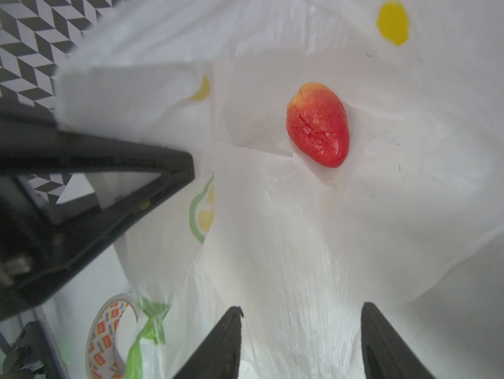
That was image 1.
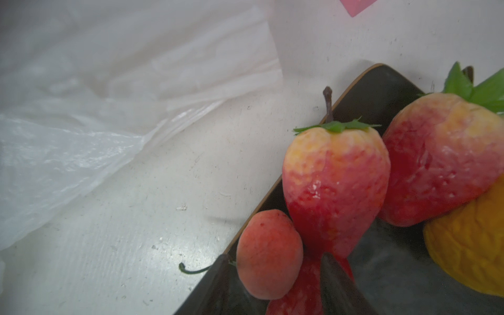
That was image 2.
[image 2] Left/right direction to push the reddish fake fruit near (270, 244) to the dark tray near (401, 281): right.
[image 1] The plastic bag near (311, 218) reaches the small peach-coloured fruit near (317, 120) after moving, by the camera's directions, 0.00 metres to the right, 0.09 metres up and 0.01 metres back.
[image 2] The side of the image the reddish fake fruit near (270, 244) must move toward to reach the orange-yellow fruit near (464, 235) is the right.
